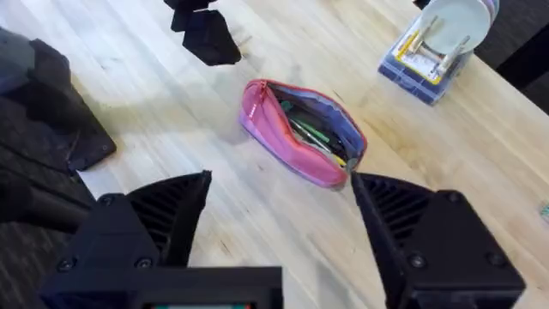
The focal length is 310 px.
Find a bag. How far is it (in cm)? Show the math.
Location: (305, 141)
Edges: (247, 85), (355, 166)
Span in the image = sqrt((355 - 247)^2 + (166 - 85)^2) = 135 px
True span: about 22.6 cm
Distance from the camera = focal length * true span / span in the image = 310 * 22.6 / 135 = 51.9 cm
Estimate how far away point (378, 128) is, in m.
0.593
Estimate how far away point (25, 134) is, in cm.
143.0
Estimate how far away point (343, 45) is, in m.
0.659
